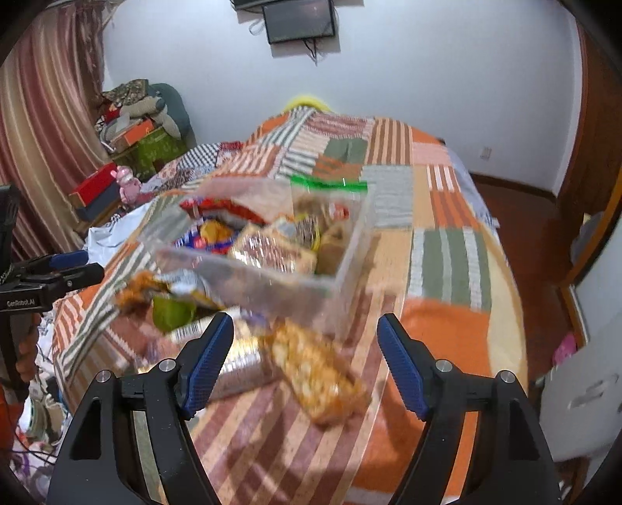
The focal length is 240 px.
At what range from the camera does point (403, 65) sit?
985 millimetres

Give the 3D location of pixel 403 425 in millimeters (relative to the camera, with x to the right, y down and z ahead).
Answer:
(74, 124, 136)

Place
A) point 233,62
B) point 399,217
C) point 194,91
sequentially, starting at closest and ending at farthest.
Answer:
1. point 399,217
2. point 233,62
3. point 194,91

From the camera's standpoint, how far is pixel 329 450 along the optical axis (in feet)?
0.424

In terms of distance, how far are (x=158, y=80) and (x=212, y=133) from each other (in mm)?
697

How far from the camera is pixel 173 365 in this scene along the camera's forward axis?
0.069m

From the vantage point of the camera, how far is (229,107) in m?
1.387

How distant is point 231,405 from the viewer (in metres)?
0.161

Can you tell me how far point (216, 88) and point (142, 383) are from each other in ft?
5.934

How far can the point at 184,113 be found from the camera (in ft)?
4.470

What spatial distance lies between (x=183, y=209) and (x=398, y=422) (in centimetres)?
33.5

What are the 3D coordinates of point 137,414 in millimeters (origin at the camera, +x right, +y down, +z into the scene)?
(-152, 143, 145)

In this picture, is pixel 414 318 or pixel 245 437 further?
pixel 414 318

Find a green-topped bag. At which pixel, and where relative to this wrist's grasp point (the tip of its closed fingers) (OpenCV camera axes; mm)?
[331, 187], offset (24, -101, 83)

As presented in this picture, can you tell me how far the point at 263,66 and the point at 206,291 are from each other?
155.8cm

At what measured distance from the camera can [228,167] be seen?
1.922 feet

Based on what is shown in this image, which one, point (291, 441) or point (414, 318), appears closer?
point (291, 441)

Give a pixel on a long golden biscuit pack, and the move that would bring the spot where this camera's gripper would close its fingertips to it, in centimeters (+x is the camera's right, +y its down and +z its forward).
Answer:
(318,380), offset (0.8, 3.9, 0.6)

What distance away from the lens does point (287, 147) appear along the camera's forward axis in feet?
1.863
